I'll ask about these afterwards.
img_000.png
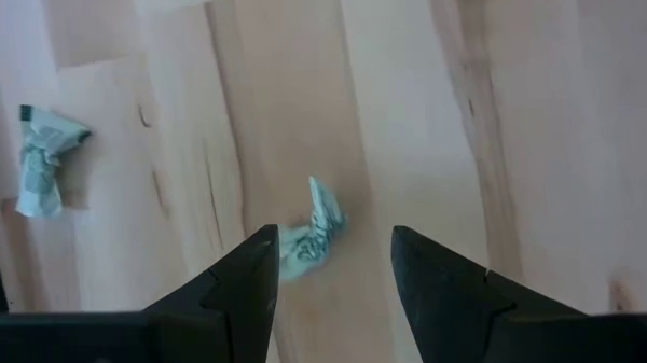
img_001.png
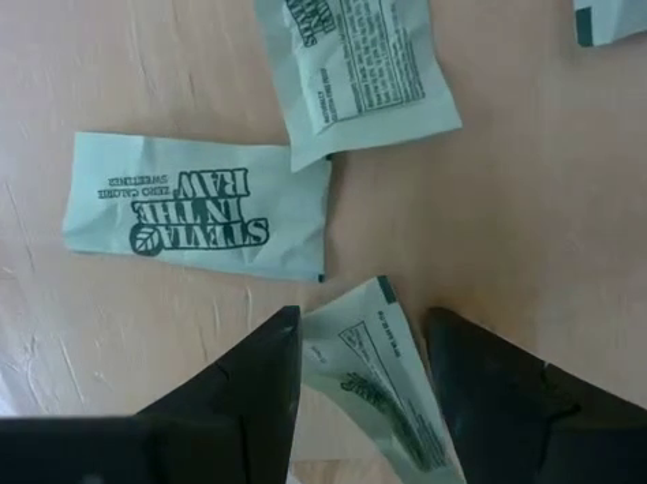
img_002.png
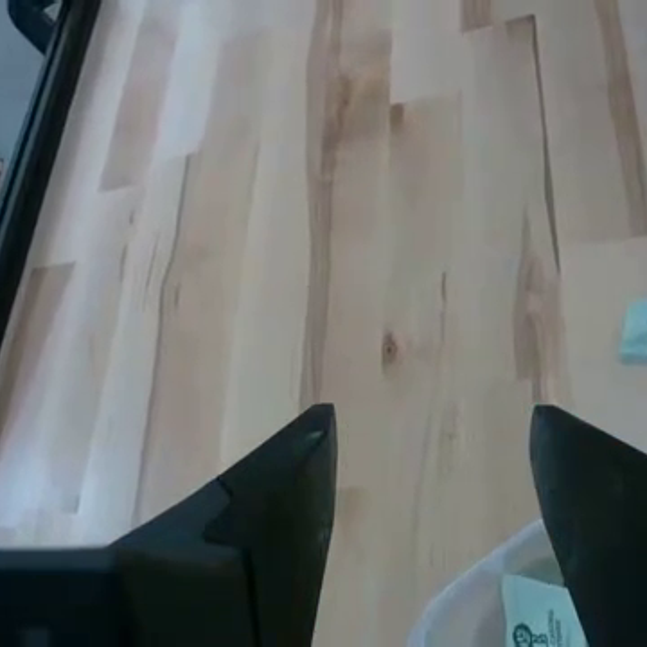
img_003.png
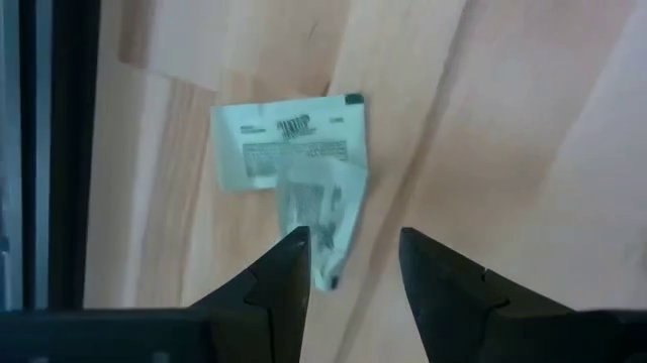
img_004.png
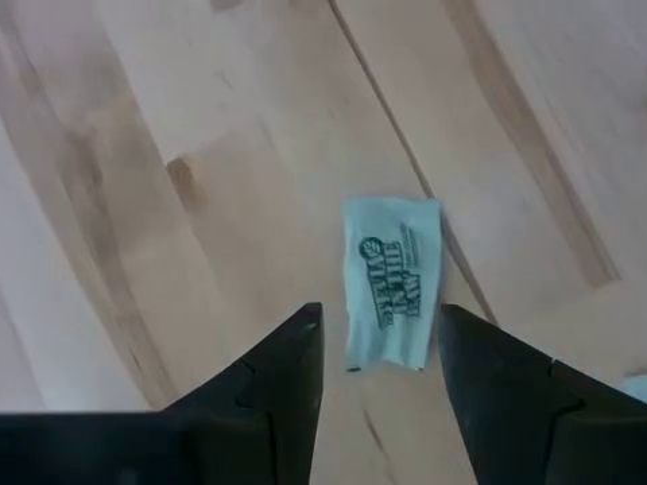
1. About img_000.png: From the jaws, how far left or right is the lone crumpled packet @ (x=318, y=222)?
5 mm to the left.
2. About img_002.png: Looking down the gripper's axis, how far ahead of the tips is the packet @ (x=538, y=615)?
About 58 mm.
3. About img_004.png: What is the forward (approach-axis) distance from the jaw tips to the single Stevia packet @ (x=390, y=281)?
About 41 mm.
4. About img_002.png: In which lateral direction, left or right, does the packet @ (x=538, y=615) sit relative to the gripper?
Right.
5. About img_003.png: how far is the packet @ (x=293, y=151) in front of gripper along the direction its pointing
About 31 mm.
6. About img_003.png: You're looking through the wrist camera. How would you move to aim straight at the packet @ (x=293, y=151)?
23 mm to the left, 23 mm up.
